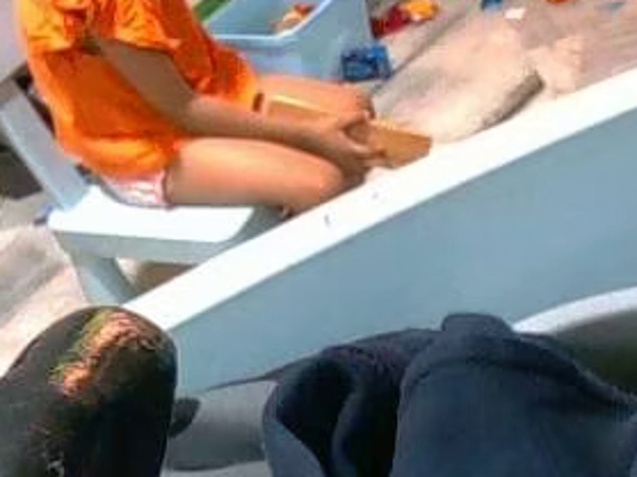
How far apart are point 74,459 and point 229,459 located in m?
0.214

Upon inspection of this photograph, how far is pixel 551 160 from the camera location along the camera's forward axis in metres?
0.365

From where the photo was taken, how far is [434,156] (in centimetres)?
37.6

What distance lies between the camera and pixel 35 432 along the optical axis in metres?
0.074

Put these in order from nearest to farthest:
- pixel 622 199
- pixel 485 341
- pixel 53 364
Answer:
pixel 53 364 → pixel 485 341 → pixel 622 199

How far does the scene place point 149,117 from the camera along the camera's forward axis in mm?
1076

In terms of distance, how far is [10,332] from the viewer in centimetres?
149.7

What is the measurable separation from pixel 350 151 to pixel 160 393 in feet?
3.337

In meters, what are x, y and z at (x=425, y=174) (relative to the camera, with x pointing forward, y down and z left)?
(0.367, -0.025, -0.043)

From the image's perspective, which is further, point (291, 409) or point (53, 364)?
point (291, 409)

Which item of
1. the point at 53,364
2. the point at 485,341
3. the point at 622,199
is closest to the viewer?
the point at 53,364

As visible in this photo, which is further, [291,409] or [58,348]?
[291,409]

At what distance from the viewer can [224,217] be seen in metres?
1.085

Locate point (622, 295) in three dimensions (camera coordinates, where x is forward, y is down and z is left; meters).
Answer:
(0.356, 0.023, -0.120)

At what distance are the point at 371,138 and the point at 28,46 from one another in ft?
1.288

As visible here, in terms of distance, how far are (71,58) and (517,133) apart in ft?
2.512

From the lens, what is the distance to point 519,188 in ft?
1.198

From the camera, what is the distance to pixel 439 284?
37.0cm

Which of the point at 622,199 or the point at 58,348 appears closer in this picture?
the point at 58,348

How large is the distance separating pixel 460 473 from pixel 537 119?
0.803 ft

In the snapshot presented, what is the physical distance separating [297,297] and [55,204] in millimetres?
886

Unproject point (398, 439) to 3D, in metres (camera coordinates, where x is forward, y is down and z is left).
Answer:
(0.173, 0.038, -0.015)

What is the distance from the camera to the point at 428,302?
0.371 meters
